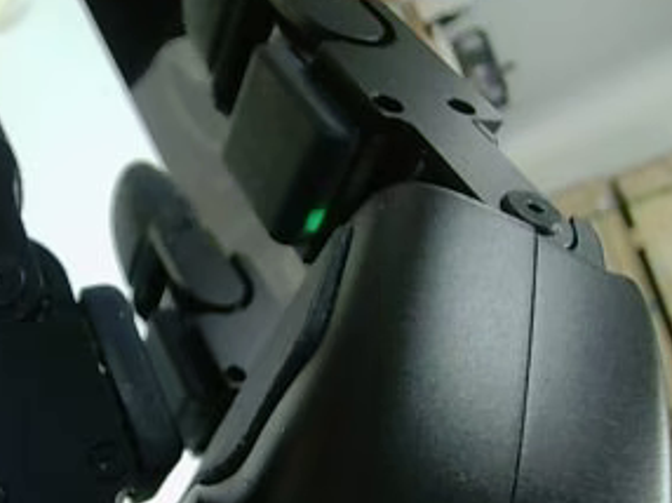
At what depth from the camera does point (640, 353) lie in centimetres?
8.0

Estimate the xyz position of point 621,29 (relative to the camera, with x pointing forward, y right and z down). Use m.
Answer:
(2.994, 0.995, -0.784)

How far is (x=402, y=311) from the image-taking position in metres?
0.069

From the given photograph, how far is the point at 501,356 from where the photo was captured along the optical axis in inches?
2.80

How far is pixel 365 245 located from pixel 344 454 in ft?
0.078

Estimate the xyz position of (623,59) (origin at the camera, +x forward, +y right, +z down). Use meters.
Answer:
(2.987, 1.006, -0.674)

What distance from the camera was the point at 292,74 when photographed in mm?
105

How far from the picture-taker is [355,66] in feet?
0.340

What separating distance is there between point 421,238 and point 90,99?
475mm

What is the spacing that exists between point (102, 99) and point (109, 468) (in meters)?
0.492

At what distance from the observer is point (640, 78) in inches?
114.12

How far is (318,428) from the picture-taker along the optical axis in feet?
0.203

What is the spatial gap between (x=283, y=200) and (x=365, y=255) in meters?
0.032

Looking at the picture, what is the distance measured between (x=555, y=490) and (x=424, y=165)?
0.046 m

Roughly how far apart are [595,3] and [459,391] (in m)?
3.201

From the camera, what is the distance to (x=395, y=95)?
10.2cm

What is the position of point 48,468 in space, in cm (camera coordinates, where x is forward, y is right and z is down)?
(6.5, -2.8, 2.2)

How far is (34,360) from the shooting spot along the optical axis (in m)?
0.070
